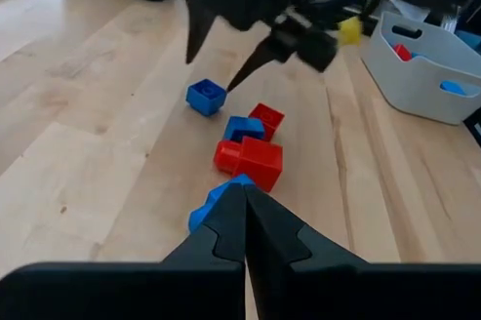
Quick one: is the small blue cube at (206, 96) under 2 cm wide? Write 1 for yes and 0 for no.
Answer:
0
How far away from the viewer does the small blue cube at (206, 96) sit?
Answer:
13.1 in, roughly.
